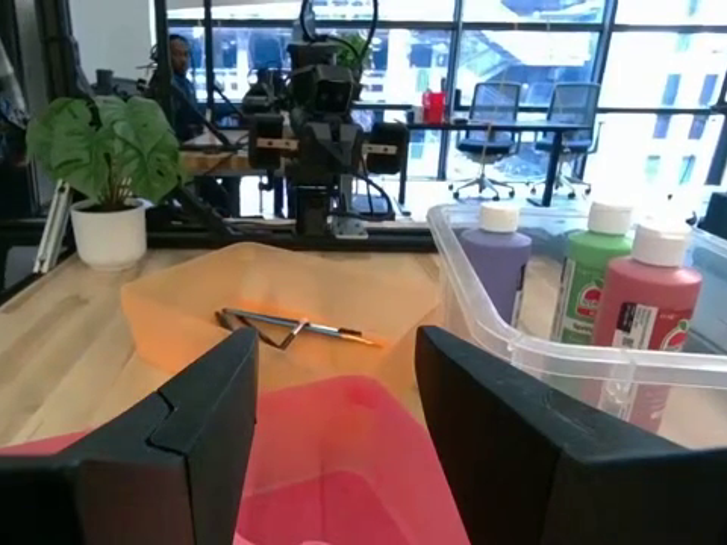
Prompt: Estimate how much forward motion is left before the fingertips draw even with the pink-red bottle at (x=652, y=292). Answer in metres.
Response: To be level with the pink-red bottle at (x=652, y=292), the gripper must still advance 0.169m.

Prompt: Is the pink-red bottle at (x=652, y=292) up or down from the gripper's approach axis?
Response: To aim directly at the pink-red bottle at (x=652, y=292), the end effector must shift, in its own frame, down.

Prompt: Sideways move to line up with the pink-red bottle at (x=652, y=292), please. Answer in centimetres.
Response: The TCP must translate sideways to align with the pink-red bottle at (x=652, y=292), by 19.6cm to the right.

